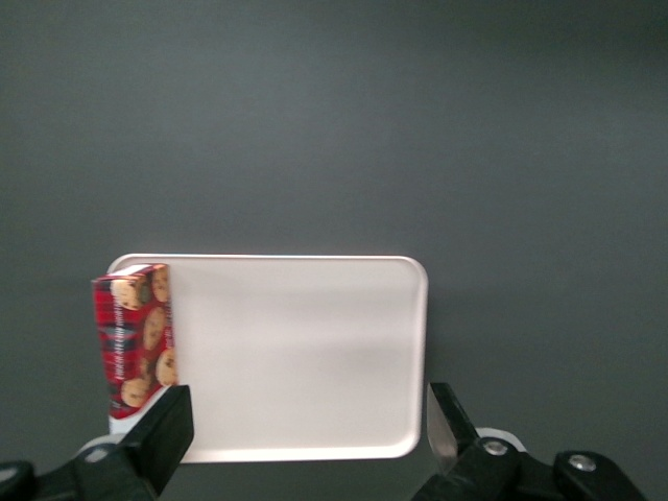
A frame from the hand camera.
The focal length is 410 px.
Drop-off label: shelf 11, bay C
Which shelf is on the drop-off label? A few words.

Shelf 11

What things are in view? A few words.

White tray, red cookie box, black gripper

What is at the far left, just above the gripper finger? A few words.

A red cookie box

Can you tell me which is farther away, the surface at (347, 300) or the red cookie box at (135, 340)?

The surface at (347, 300)

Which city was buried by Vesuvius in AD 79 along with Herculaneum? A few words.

Pompeii

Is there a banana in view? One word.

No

